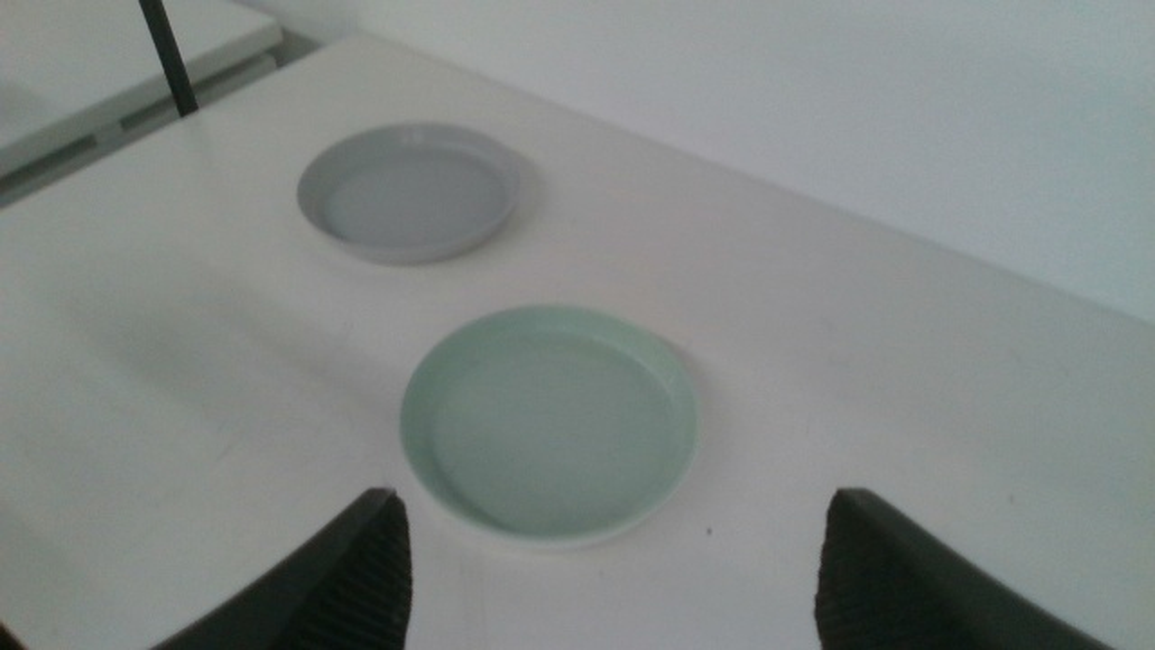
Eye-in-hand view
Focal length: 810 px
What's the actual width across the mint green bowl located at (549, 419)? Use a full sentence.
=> Width-wise, the mint green bowl located at (549, 419) comes in at 18.5cm.
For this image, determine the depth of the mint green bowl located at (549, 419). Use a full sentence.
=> The mint green bowl located at (549, 419) sits 52.4cm from the camera.
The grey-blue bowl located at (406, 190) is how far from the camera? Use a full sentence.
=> The range from the camera to the grey-blue bowl located at (406, 190) is 70.8cm.
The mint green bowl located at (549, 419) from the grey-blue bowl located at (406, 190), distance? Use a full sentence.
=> The direct distance between the mint green bowl located at (549, 419) and the grey-blue bowl located at (406, 190) works out to 28.7cm.
